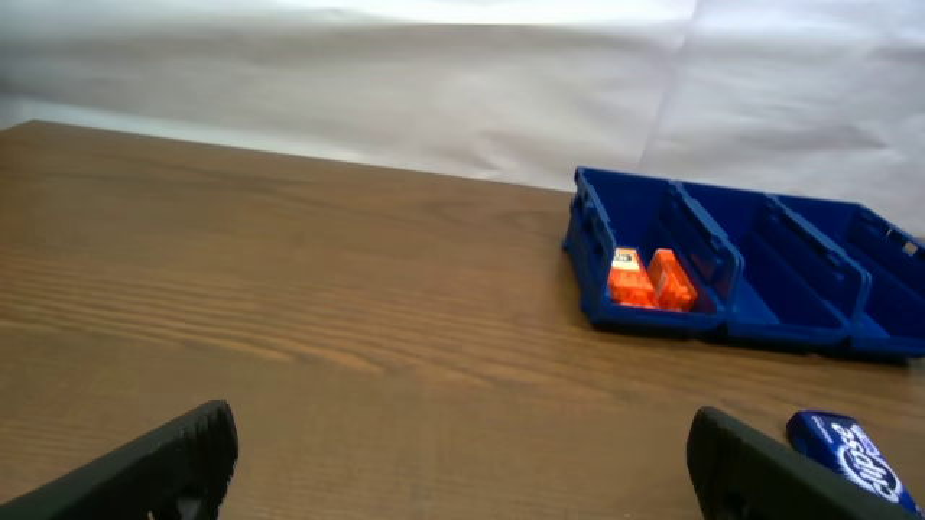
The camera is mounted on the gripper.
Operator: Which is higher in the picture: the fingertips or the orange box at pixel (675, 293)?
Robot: The orange box at pixel (675, 293) is higher in the picture.
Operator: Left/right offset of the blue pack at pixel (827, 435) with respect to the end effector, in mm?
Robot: The TCP must translate sideways to align with the blue pack at pixel (827, 435), by 220 millimetres to the right.
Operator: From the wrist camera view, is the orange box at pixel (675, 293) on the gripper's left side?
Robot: no
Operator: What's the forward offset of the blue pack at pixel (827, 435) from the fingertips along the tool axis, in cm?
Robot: The fingertips would come level with the blue pack at pixel (827, 435) after a forward move of 15.0 centimetres.
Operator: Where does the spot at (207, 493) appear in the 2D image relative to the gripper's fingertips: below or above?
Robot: The spot at (207, 493) appears below the gripper's fingertips in the 2D image.
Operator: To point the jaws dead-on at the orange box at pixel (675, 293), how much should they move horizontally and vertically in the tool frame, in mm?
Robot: The alignment correction needed for the orange box at pixel (675, 293) in the gripper's frame is 160 millimetres to the right and 114 millimetres down.
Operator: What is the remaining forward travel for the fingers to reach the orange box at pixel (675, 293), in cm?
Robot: Moving straight along its axis, the tool tip reaches the level of the orange box at pixel (675, 293) after 25.9 centimetres.
